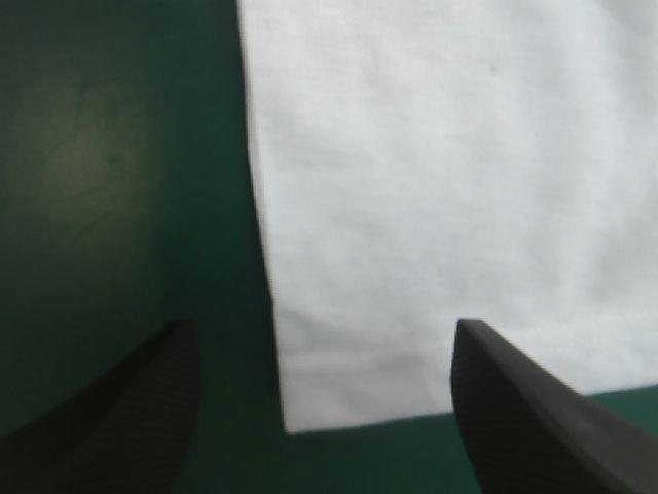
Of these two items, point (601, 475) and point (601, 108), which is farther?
point (601, 108)

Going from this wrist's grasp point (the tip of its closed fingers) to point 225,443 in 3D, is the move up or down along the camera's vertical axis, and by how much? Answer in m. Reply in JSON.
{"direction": "down", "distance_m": 0.033}

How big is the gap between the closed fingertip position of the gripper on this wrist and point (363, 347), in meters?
0.028

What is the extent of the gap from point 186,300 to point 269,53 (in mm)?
67

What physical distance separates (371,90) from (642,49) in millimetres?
69

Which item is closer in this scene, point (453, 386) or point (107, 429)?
point (107, 429)

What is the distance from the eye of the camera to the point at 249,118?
125 mm

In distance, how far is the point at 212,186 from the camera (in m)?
0.129

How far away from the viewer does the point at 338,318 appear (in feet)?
0.466

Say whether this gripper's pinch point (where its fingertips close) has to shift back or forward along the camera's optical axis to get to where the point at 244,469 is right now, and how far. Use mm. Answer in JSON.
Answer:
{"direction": "forward", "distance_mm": 31}

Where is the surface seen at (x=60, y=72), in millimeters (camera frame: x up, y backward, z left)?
(35, -121, 62)

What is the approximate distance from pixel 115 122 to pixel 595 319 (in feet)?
0.462

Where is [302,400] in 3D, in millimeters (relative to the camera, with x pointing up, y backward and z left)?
(-52, -148, 6)

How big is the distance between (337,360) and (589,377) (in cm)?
7.4

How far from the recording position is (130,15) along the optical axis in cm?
11.8

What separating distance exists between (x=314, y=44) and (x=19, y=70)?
0.069 meters

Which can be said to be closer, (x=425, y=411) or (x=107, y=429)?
(x=107, y=429)

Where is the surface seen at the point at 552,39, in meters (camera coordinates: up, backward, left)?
(0.045, -0.127, -0.056)

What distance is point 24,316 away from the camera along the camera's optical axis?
0.135 metres

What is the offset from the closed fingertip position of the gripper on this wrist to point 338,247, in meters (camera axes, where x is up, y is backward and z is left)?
(0.025, -0.017, -0.002)

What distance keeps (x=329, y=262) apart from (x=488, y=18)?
73 millimetres

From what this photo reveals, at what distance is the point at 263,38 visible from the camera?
120 millimetres

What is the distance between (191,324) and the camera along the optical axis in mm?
112

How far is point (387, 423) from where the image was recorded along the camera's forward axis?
15.1 cm

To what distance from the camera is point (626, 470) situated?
0.062m
